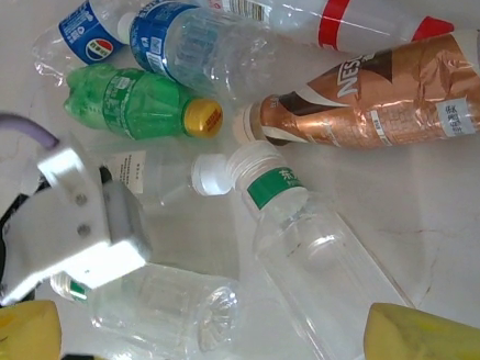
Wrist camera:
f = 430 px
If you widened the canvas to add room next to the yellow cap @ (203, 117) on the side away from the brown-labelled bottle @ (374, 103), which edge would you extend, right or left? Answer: left
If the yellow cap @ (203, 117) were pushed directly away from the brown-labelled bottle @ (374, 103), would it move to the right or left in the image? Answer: left
